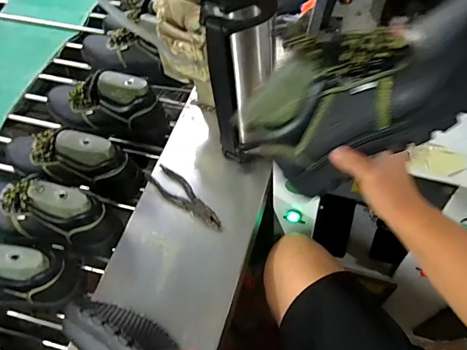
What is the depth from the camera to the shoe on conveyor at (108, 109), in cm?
86.1
